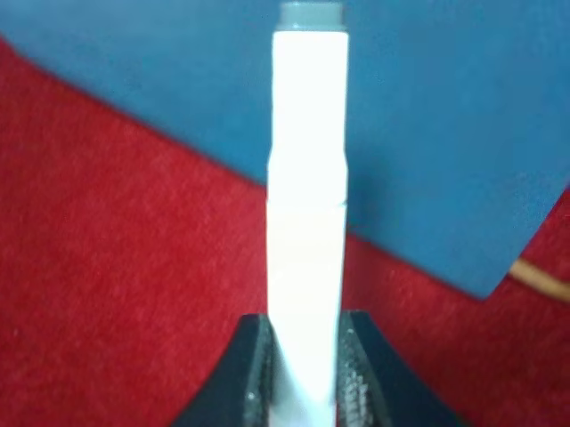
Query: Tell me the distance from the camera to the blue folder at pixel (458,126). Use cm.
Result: 19.4 centimeters
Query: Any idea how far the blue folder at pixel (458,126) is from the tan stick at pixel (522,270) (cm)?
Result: 6.7 centimeters
